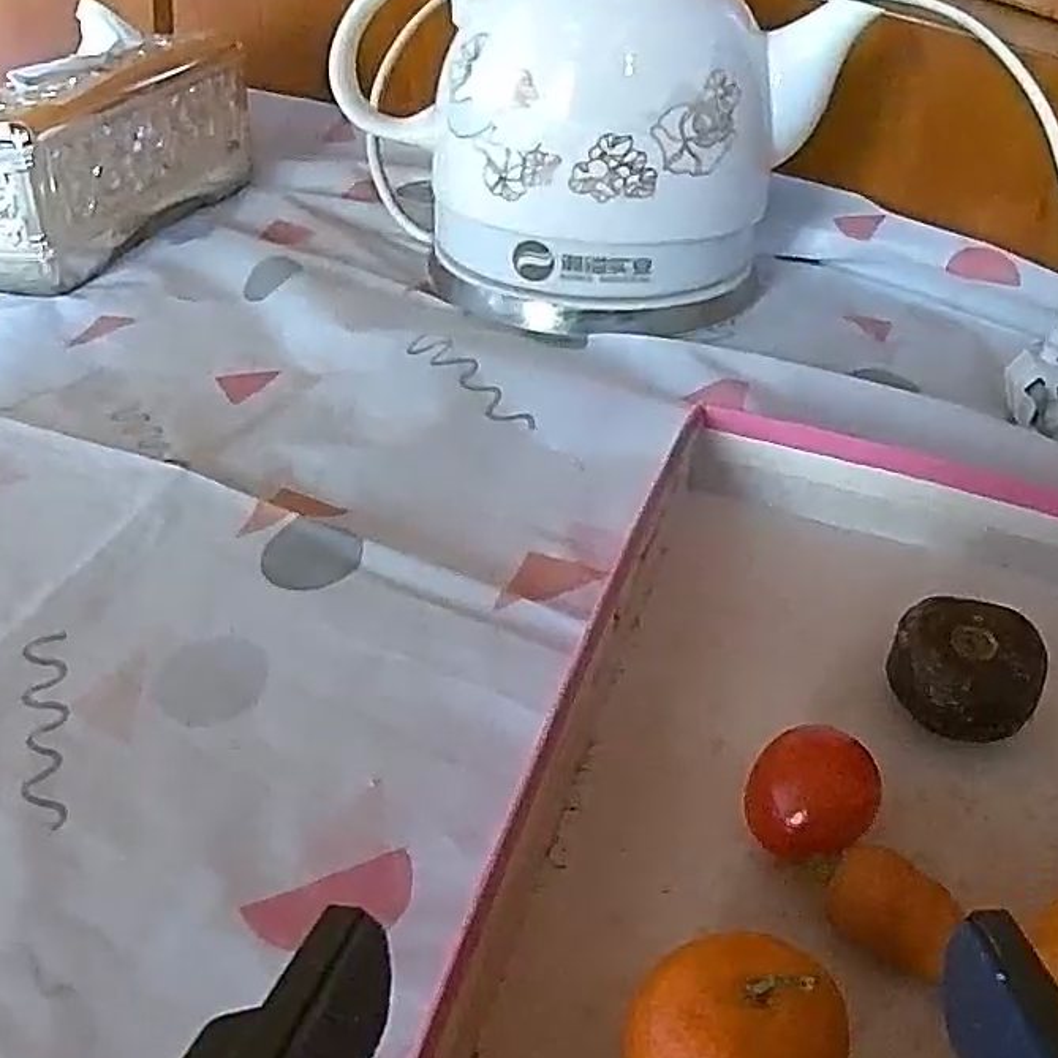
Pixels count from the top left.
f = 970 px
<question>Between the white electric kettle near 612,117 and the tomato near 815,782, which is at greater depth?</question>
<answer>white electric kettle</answer>
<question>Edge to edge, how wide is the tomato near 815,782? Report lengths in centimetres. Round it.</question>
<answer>3</answer>
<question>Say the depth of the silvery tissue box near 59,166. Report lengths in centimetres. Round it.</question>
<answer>35</answer>
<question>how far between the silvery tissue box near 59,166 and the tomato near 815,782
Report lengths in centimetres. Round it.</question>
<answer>44</answer>
